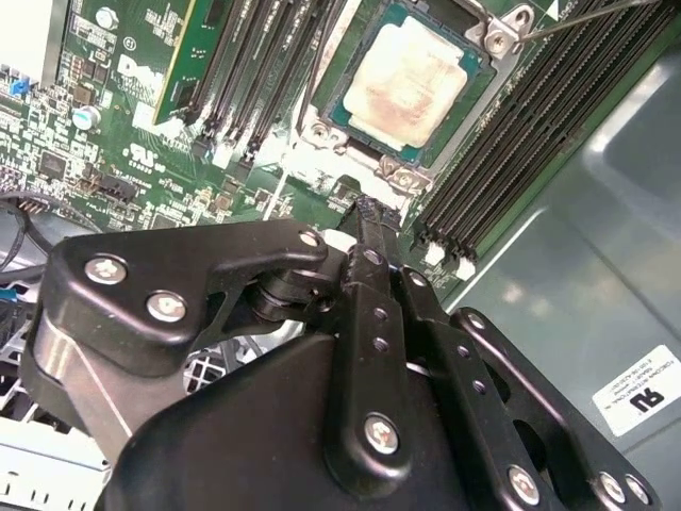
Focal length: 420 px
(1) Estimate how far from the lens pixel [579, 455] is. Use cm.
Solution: Pixel [579, 455] sits about 8.6 centimeters away.
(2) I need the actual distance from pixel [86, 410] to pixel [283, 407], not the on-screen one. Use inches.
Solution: ~1.2 inches
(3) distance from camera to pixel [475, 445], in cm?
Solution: It's about 7.1 centimeters away.
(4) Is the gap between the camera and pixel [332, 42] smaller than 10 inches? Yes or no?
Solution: yes
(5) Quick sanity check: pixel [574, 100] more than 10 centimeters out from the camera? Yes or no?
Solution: yes
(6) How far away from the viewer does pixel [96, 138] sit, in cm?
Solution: Roughly 19.9 centimeters from the viewpoint.
